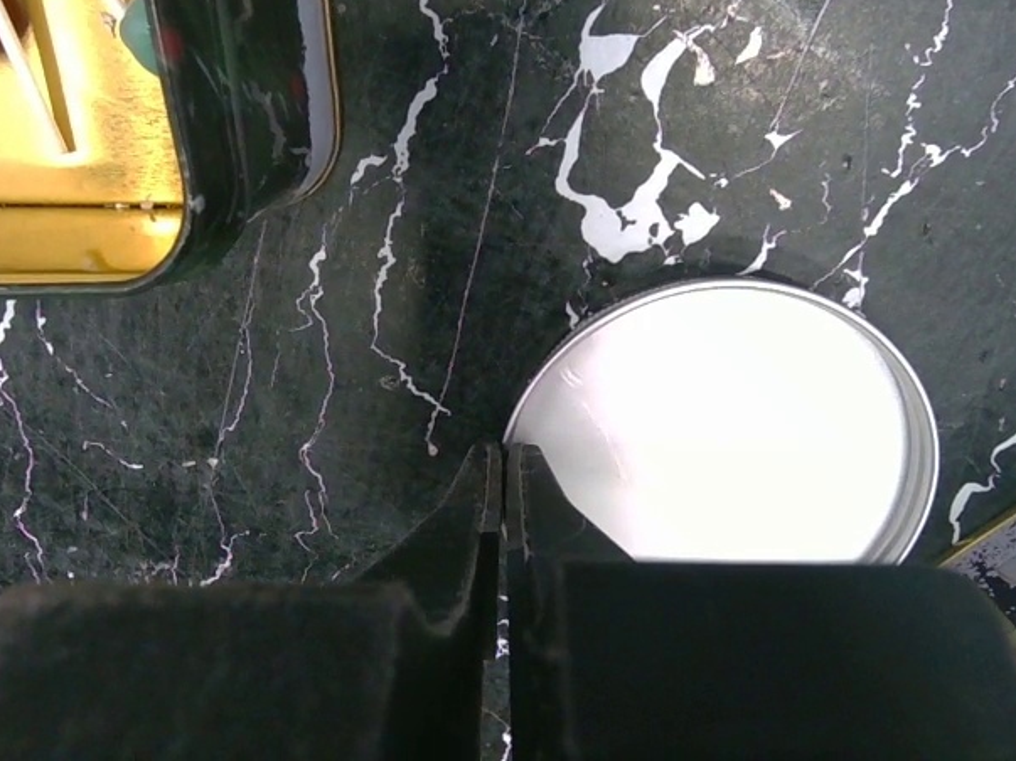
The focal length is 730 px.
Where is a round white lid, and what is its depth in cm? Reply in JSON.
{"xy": [728, 425], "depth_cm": 14.9}
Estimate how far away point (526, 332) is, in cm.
14.3
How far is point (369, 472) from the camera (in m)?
0.157
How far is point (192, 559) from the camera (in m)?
0.168
